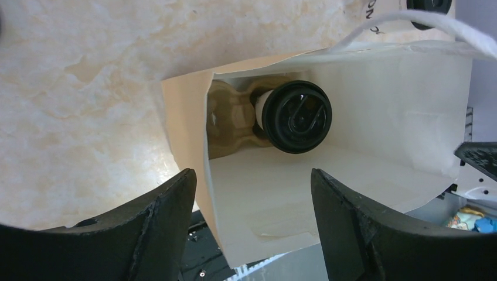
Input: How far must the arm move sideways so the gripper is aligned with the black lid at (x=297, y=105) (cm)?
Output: 5.1 to the right
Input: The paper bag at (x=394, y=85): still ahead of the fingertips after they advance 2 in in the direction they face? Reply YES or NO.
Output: YES
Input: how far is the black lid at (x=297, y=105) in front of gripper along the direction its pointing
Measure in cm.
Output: 13.8
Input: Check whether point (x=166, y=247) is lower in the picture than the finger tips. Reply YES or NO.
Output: YES
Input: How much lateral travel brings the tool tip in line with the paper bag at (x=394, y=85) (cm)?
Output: 15.0 to the right
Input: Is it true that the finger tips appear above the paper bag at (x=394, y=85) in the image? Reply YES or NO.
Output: NO
